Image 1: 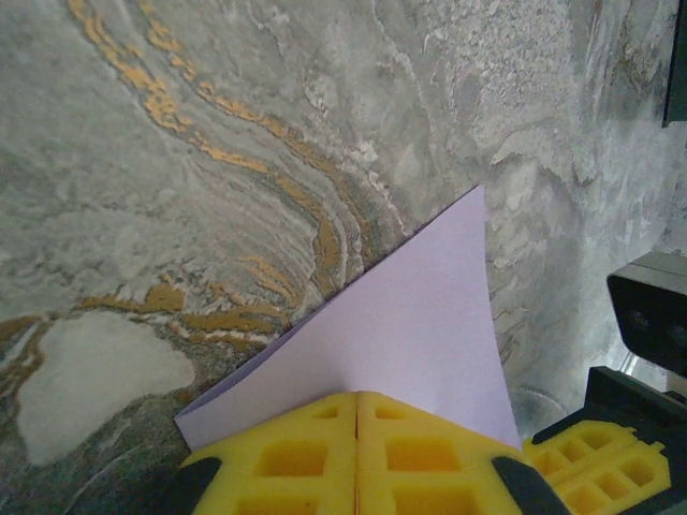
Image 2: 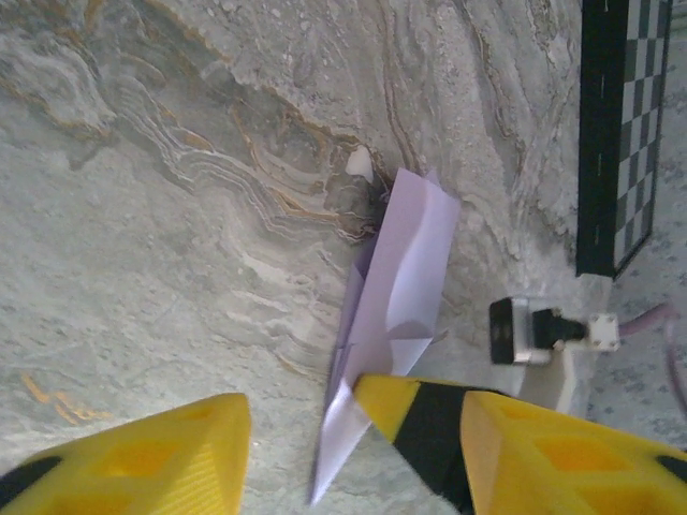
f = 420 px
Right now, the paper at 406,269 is 17 centimeters from the gripper tips.
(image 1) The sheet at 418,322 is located 3 centimeters from the end effector's fingertips.
